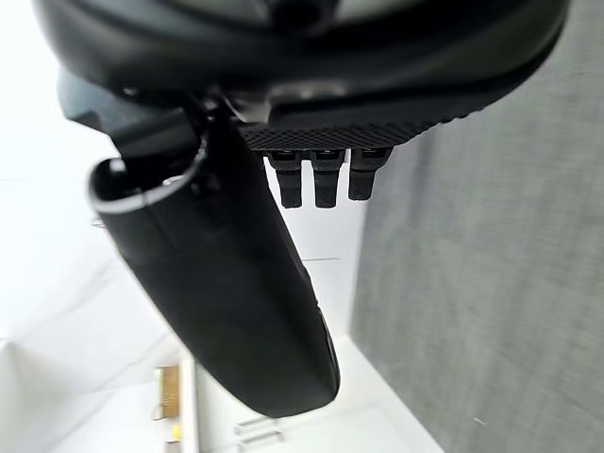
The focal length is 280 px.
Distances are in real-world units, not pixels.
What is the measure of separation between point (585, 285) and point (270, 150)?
741mm

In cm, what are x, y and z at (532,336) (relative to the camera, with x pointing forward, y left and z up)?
(64.8, -51.7, -24.0)

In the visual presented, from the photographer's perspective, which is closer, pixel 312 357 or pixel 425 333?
pixel 312 357

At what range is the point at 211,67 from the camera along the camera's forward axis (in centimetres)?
4.2

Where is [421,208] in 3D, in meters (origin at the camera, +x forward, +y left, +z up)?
(0.943, -0.379, 0.079)

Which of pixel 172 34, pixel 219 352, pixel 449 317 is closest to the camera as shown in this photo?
pixel 172 34

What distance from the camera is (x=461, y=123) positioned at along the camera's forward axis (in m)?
0.801

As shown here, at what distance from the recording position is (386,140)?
83 millimetres

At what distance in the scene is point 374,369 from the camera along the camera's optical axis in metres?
1.195

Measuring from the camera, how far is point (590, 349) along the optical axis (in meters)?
0.546

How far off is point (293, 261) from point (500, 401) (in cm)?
92.2

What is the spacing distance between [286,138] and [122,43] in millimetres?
46

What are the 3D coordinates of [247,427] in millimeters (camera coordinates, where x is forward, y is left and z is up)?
(896, 189, -616)

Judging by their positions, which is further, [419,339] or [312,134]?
[419,339]

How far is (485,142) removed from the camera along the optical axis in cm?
74.1

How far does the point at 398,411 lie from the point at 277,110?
1208 mm

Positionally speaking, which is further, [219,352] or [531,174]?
[531,174]

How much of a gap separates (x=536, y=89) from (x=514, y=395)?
720mm

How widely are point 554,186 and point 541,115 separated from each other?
0.161m

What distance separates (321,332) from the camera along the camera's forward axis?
0.225ft

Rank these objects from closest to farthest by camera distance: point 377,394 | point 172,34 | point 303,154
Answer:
point 172,34 < point 303,154 < point 377,394

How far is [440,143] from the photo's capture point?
0.868 m

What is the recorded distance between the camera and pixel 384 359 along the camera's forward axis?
1.141 metres
